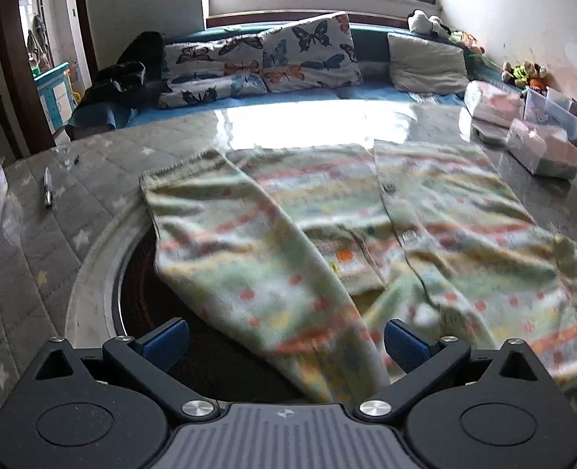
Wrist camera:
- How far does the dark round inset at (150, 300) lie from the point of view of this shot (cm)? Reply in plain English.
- 20.9 centimeters, roughly.
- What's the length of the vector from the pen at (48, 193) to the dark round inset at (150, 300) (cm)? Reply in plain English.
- About 25.8 centimeters, straight-line.
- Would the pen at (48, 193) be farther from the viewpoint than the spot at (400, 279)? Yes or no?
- Yes.
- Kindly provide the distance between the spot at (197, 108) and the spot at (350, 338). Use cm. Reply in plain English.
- ~147.5 centimeters
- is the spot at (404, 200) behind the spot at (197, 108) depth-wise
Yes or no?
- No.
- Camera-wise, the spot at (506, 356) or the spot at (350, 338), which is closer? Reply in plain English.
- I'd say the spot at (506, 356).
